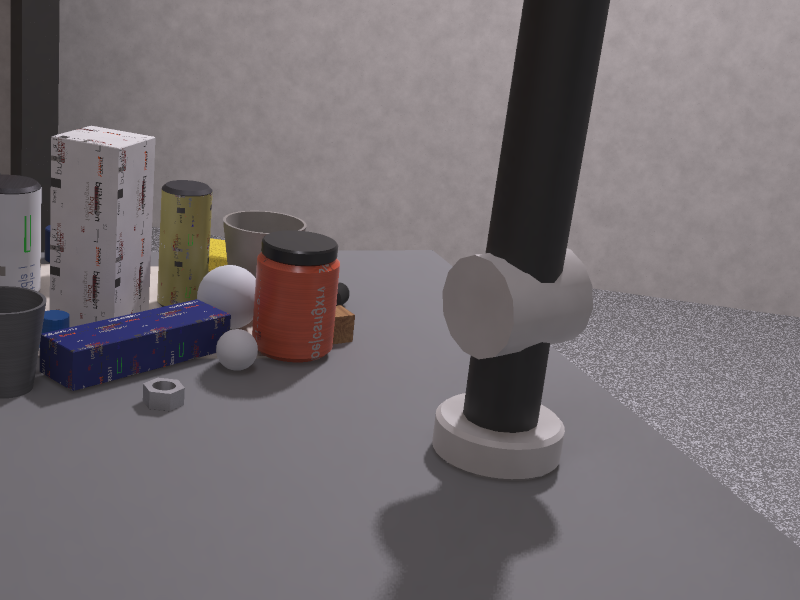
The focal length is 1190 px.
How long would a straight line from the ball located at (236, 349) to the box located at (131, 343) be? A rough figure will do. 4 in
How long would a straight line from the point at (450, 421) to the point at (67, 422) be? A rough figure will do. 13 in
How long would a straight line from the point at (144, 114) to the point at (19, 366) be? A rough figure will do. 134 in
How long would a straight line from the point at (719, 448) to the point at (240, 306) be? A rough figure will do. 84 in
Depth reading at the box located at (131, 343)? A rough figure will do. 43 in
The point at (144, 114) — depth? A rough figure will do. 169 in
